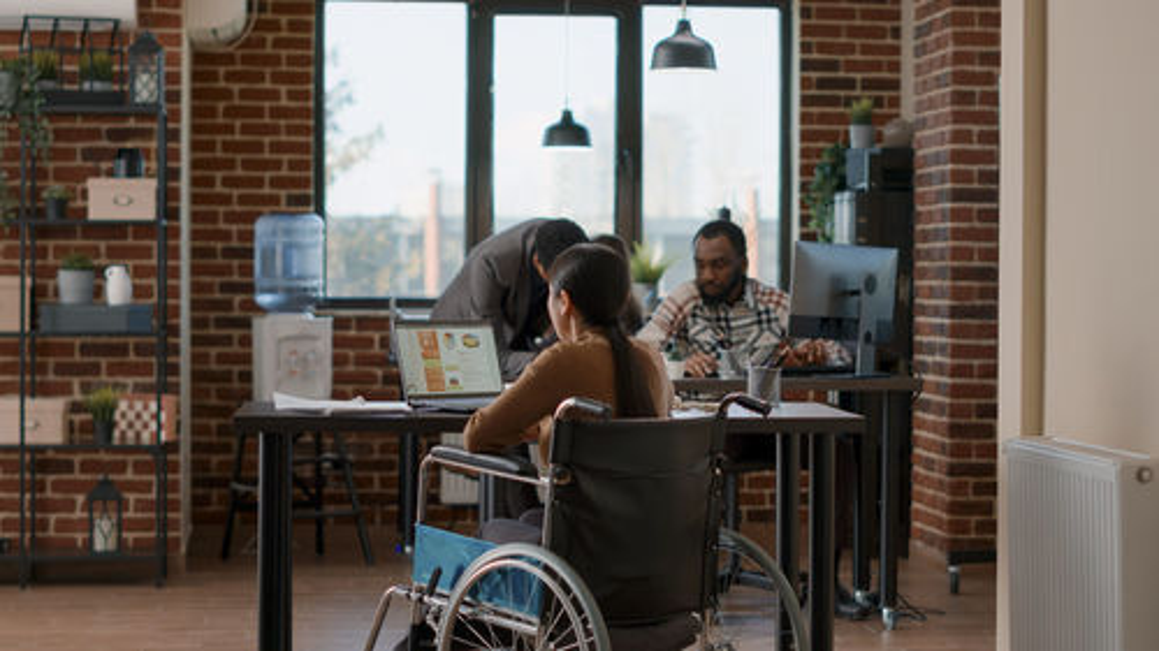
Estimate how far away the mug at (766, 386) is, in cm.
414.1
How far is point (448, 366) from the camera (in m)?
4.07
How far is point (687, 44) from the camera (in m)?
5.93
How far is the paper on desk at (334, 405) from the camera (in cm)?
398.4
